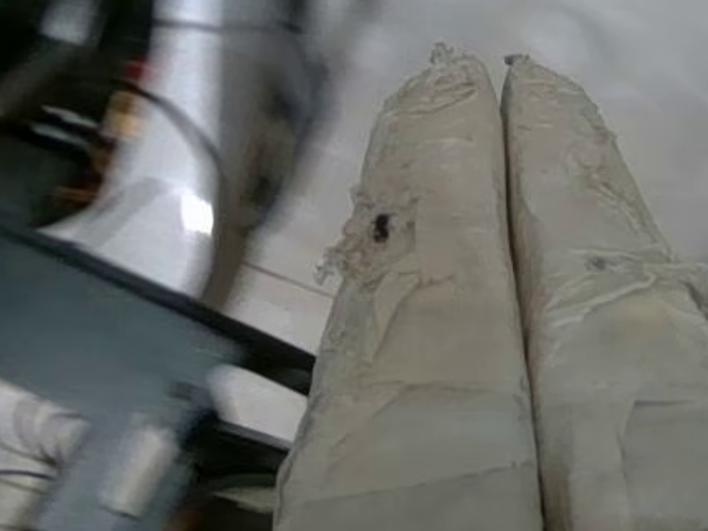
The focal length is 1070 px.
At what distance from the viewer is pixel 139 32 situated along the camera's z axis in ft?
2.624

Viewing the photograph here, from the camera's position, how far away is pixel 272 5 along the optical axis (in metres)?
0.753

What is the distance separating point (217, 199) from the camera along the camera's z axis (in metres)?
0.830

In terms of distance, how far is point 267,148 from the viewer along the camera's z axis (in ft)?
2.757

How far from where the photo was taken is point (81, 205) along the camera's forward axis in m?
0.877

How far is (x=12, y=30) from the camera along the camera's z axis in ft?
2.630

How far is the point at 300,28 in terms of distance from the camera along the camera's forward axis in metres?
0.782

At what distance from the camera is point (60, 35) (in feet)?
2.598
